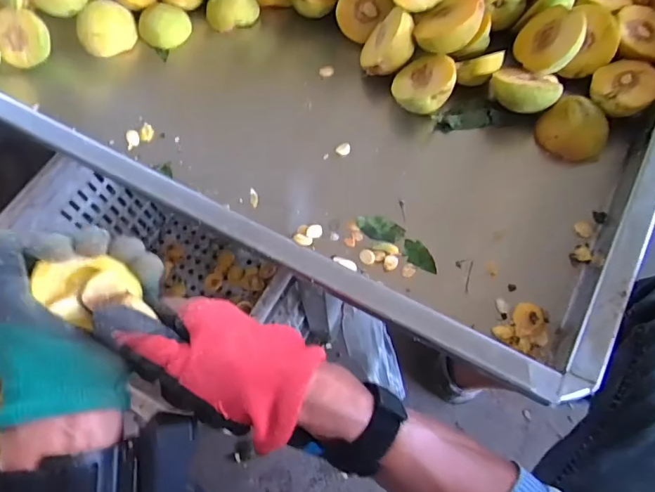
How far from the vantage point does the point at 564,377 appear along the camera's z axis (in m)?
0.318

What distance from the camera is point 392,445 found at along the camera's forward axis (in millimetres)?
303

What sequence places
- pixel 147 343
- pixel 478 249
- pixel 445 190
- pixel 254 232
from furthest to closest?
1. pixel 445 190
2. pixel 478 249
3. pixel 254 232
4. pixel 147 343

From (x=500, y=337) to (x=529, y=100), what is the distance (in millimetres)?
216

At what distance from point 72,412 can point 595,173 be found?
0.452 m

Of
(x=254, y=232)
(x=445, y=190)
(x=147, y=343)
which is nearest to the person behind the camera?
(x=147, y=343)

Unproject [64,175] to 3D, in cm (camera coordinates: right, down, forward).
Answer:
(-34.9, -9.4, 63.8)

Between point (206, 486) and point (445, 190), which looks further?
point (206, 486)

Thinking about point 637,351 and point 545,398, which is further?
point 637,351

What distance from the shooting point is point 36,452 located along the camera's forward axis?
0.883 feet

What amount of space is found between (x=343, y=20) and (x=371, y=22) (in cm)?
3.0

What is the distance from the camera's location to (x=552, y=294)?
0.393 metres

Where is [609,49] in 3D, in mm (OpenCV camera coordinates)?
(269, -188, 460)

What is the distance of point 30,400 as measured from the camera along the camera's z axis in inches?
10.78

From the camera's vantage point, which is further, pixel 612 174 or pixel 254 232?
pixel 612 174

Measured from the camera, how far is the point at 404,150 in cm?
48.7

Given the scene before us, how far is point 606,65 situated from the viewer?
18.24 inches

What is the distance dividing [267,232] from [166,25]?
307 millimetres

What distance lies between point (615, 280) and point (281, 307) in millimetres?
395

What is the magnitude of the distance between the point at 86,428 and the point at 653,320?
0.384m

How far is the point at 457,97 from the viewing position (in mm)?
489

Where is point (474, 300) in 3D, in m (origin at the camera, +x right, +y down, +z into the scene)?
(0.122, 0.045, 0.399)

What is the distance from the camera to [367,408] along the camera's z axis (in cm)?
30.3
